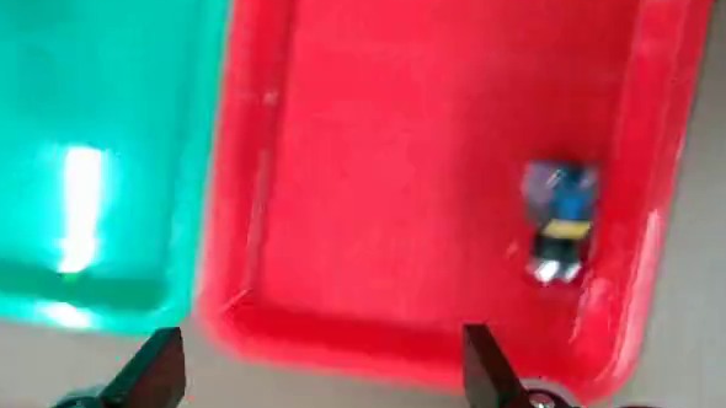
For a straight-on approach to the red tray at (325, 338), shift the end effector 0.009 meters to the left and 0.068 meters down.
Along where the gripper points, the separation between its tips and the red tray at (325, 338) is 0.126 meters.
